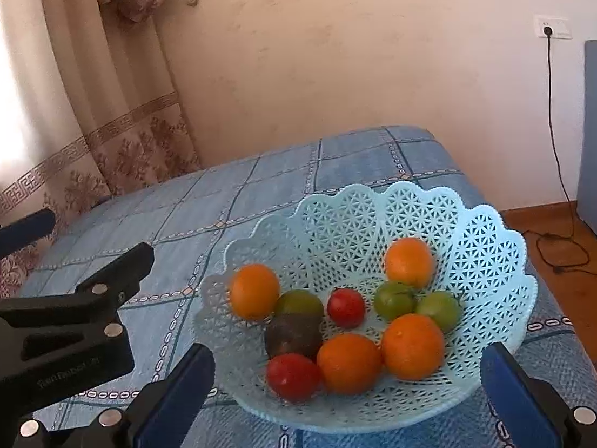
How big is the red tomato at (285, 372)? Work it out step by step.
Real span ≈ 3.0 cm
Edge pixels: (268, 361), (316, 391)
Span in the image = √((316 − 268)² + (391 − 361)²) = 57 px
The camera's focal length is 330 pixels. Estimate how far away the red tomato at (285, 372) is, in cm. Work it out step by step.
Depth = focal length × real span / span in the image = 330 × 3.0 / 57 = 17.4 cm
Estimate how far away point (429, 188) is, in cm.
37.8
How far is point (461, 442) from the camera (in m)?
0.15
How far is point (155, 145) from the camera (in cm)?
110.9
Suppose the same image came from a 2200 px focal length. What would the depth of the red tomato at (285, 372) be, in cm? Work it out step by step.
Depth = focal length × real span / span in the image = 2200 × 3.0 / 57 = 115.8 cm
